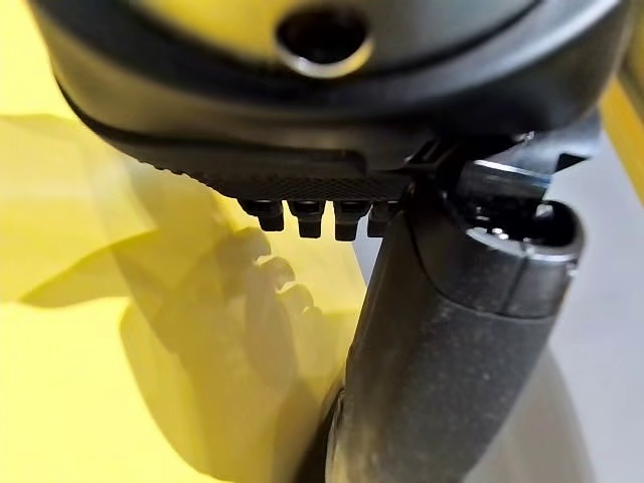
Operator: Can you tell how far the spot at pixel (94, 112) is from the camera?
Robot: roughly 2.0 inches
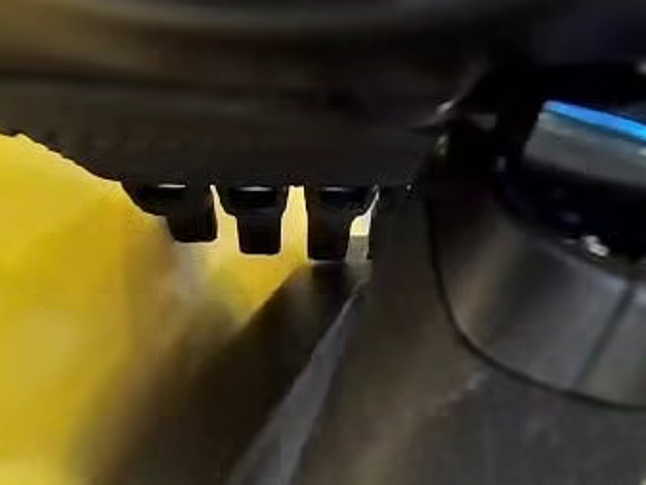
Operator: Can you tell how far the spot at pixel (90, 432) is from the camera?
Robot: roughly 5.4 inches
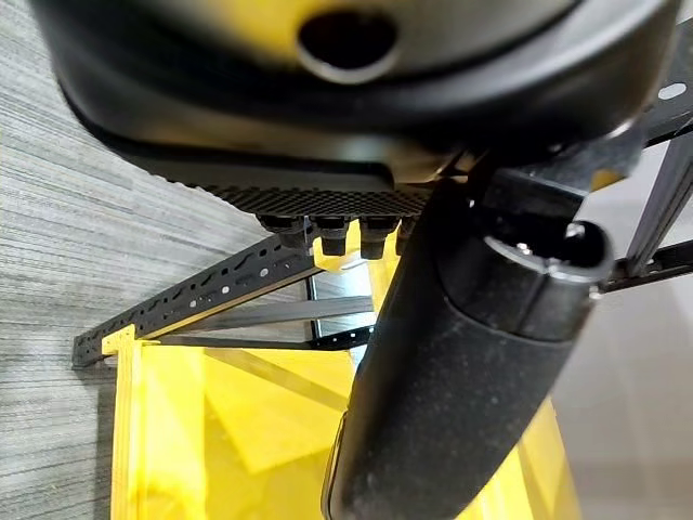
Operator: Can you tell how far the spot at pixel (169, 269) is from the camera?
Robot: roughly 25.2 inches
